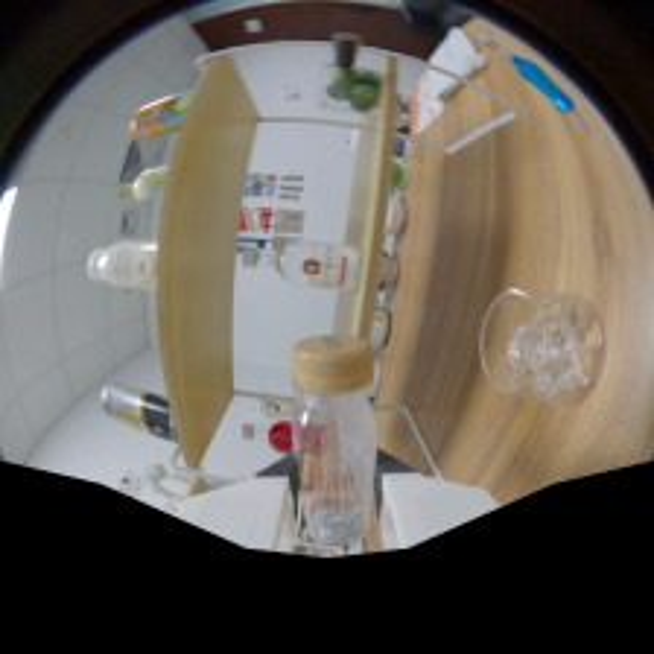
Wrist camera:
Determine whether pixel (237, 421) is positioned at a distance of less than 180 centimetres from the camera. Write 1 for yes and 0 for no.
1
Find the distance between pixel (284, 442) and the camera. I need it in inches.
9.7 inches
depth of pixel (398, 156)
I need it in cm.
54.5 centimetres
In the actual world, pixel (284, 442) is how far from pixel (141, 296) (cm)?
244.3 centimetres
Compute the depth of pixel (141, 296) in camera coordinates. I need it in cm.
193.5 centimetres
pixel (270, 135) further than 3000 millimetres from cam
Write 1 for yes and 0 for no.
0
